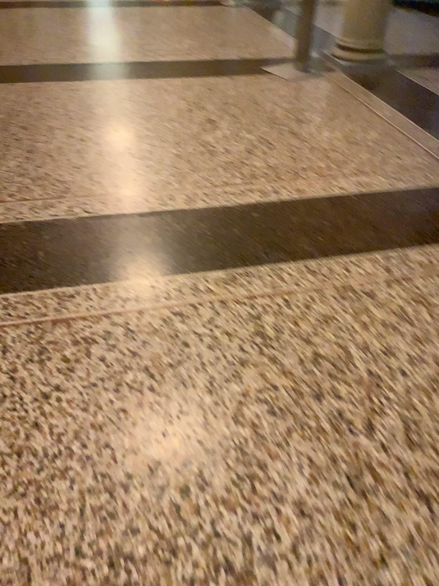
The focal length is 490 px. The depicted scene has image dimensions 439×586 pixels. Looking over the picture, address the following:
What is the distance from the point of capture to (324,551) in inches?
45.6

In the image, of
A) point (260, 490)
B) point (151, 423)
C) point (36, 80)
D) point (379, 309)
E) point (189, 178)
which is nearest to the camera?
point (260, 490)

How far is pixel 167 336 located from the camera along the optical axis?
5.64 feet

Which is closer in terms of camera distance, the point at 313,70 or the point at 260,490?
the point at 260,490

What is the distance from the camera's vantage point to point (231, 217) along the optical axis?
2393 mm

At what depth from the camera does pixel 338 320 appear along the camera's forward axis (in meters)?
1.82

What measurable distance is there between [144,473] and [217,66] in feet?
13.8

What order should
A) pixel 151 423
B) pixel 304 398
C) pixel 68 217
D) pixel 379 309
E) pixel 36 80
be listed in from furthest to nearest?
1. pixel 36 80
2. pixel 68 217
3. pixel 379 309
4. pixel 304 398
5. pixel 151 423

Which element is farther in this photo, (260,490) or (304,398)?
(304,398)

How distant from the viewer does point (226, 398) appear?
1511 mm

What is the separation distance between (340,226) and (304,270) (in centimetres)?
43

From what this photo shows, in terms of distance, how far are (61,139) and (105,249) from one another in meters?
1.33

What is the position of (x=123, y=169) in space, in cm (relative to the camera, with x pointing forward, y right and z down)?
(278, -54, -67)

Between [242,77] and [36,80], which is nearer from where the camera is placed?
[36,80]

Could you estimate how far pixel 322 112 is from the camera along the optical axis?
3.74 m

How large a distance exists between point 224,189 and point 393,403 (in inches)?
59.1

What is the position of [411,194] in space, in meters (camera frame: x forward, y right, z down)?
(2.68, 1.06, -0.51)

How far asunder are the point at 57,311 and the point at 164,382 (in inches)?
21.1

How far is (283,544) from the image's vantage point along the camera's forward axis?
117 centimetres

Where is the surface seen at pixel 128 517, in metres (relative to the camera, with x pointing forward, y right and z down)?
(1.21, -0.22, 0.57)

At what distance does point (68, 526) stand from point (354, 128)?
125 inches

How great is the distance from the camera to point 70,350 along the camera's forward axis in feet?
5.40

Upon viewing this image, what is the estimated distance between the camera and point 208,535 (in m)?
1.18
